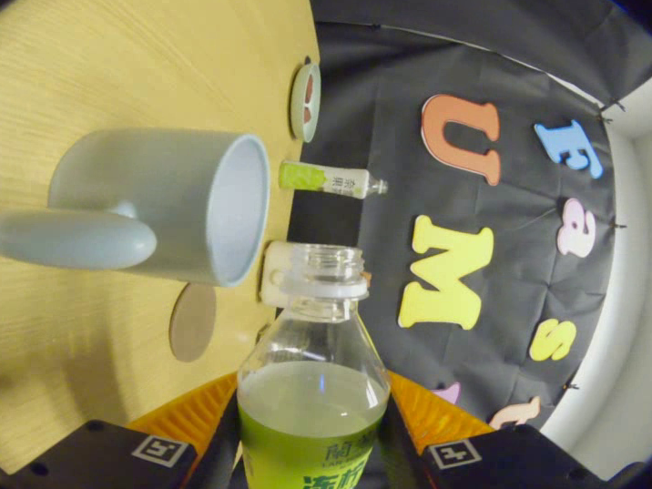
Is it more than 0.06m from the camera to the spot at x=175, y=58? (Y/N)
Y
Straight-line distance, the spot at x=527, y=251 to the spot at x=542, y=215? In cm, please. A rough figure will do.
approx 16cm
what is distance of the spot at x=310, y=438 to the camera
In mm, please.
80mm, roughly.
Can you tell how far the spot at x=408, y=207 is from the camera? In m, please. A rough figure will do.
Depth: 0.80m.
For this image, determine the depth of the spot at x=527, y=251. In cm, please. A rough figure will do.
That's 81cm.
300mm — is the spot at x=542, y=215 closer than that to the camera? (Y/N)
N
